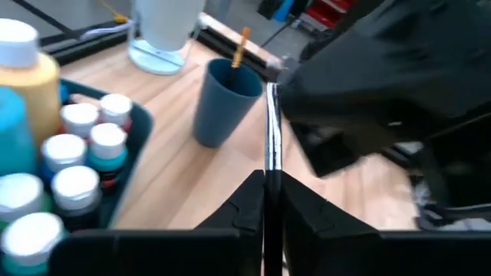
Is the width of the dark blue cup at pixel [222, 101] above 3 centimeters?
yes
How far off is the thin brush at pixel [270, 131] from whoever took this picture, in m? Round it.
0.10 meters
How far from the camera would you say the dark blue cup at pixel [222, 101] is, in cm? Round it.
32 centimeters
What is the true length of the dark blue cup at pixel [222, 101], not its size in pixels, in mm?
125 millimeters
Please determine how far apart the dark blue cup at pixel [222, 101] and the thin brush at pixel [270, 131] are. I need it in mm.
236 millimeters
